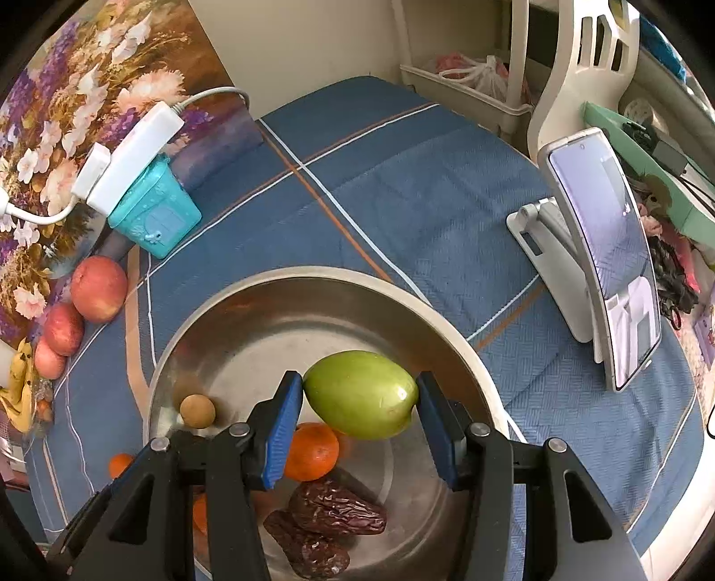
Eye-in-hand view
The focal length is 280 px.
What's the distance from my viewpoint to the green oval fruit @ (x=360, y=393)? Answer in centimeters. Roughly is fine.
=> 10cm
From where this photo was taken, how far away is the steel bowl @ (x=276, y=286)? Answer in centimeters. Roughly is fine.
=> 16cm
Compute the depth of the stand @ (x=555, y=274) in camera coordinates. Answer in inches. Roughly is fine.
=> 6in
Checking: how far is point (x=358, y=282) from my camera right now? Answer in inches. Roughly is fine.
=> 6in
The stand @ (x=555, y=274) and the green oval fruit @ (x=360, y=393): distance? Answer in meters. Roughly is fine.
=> 0.16m
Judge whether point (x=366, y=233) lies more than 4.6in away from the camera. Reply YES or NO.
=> YES
